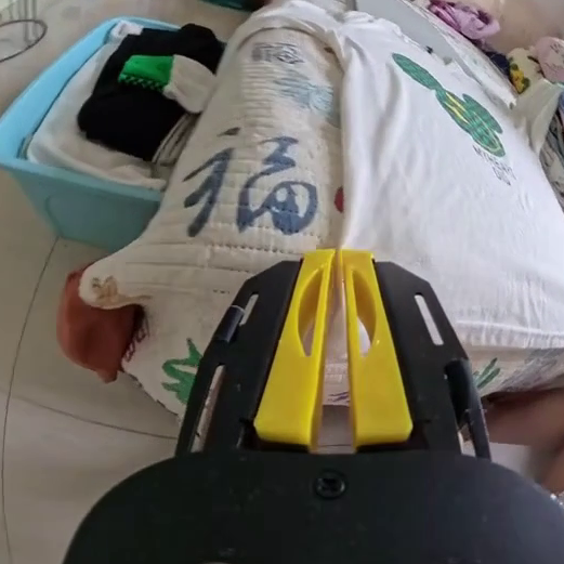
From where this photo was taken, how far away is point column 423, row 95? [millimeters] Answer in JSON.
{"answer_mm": 393}

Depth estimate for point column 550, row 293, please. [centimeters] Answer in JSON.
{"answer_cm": 29.5}

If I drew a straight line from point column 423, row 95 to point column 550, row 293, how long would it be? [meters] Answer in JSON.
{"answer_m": 0.362}

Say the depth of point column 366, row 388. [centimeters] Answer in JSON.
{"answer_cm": 7.1}

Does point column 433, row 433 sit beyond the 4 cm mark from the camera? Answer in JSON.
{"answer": true}

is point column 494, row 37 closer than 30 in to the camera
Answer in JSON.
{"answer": false}

